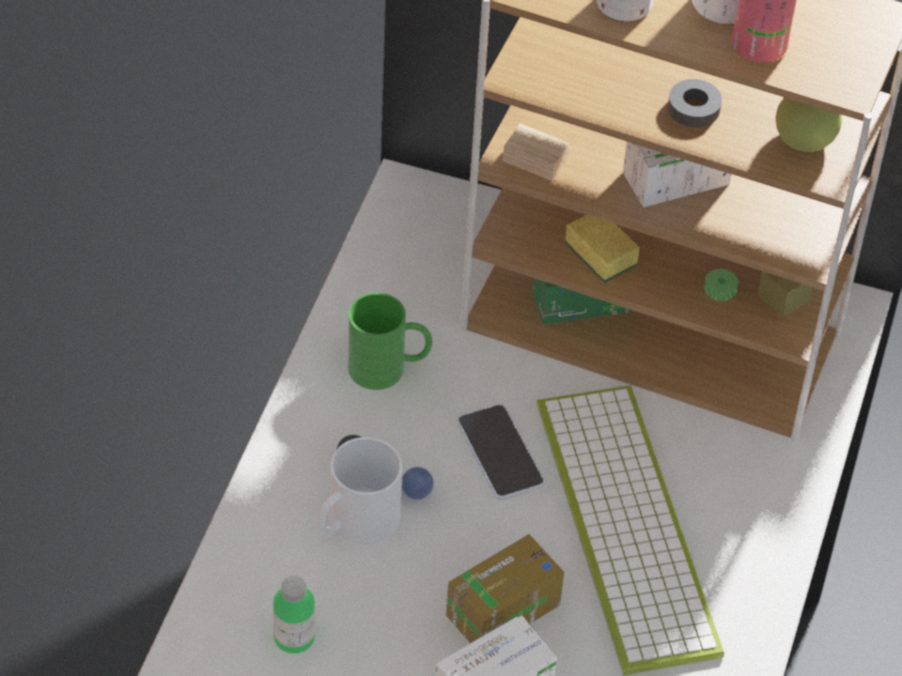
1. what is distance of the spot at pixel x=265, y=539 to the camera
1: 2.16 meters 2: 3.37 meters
2
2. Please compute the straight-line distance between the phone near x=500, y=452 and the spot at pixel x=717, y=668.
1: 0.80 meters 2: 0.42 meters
2
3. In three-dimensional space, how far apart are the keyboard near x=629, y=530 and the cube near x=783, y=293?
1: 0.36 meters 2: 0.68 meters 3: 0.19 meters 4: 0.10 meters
1
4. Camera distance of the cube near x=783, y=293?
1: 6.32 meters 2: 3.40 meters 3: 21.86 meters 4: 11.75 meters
2
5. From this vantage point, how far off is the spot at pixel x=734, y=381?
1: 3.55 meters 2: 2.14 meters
1
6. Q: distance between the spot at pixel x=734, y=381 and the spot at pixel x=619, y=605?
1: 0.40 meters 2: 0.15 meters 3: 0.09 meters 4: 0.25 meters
1
